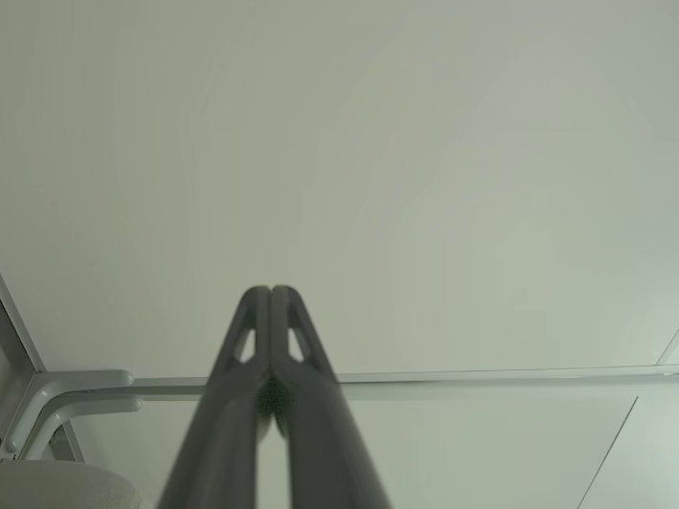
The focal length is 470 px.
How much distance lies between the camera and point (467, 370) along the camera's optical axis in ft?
2.973

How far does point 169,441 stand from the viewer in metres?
0.968

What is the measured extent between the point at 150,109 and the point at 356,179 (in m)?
0.288

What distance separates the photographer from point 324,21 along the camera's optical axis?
21.57 inches

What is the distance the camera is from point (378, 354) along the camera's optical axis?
2.847ft

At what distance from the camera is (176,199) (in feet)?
2.135

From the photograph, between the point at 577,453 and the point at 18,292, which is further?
the point at 577,453

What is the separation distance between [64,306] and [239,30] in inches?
20.83

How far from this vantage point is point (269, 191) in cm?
66.0

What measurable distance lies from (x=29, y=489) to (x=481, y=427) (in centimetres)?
81.9

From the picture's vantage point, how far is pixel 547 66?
60.9 centimetres

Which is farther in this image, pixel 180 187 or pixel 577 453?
pixel 577 453

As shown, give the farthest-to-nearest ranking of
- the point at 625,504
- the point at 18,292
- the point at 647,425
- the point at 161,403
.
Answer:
the point at 625,504 > the point at 647,425 > the point at 161,403 > the point at 18,292

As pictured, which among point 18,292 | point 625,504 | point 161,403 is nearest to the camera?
point 18,292

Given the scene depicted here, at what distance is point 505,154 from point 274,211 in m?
0.325

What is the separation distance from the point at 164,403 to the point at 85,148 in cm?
53.8

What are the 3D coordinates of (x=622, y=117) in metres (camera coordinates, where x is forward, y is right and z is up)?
(0.658, 0.370, 0.180)

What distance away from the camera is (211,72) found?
561 millimetres

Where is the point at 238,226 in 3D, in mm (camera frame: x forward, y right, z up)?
(687, -148, 42)

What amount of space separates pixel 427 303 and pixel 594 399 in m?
0.429

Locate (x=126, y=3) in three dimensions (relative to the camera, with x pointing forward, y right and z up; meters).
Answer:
(0.508, -0.239, 0.285)

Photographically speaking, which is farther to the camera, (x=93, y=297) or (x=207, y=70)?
(x=93, y=297)

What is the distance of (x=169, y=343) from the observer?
80.7 cm
